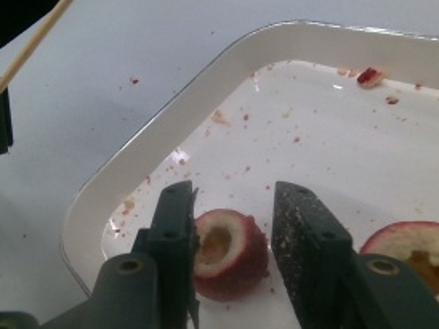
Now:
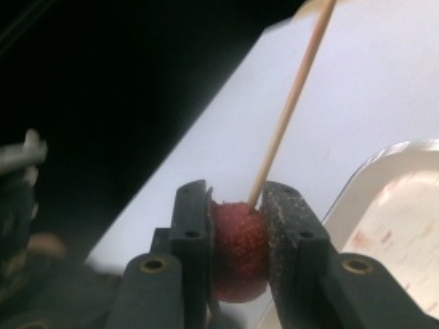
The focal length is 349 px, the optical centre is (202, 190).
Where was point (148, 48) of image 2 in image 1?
out of view
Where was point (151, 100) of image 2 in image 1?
out of view
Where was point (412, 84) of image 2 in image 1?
out of view
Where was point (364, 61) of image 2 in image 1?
out of view
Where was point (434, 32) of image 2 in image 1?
out of view
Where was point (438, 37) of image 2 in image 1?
out of view
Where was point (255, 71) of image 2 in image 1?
out of view
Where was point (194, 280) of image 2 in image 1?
on the gripper
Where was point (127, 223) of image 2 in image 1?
out of view
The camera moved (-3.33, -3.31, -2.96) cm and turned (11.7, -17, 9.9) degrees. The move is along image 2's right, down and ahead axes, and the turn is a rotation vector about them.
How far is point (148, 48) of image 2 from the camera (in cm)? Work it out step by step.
Same point in image 1: out of view, so can't triangulate
Estimated depth ≈ 106.1 cm
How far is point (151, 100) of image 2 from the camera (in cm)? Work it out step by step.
Same point in image 1: out of view, so can't triangulate
Estimated depth ≈ 108.9 cm
